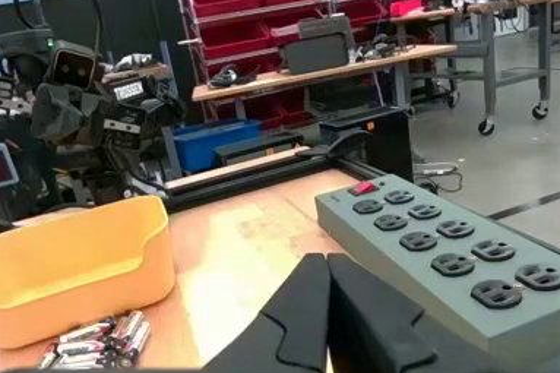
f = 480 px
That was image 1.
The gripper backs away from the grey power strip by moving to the left.
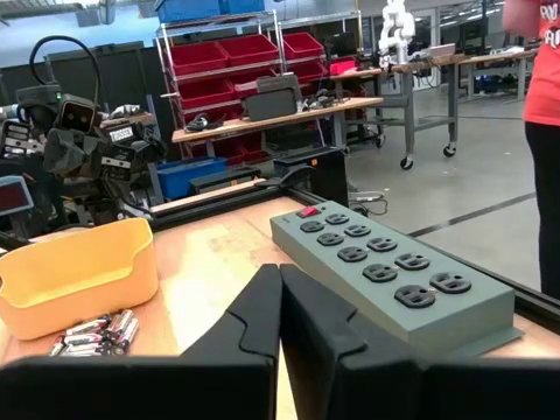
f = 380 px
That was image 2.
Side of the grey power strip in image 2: right.
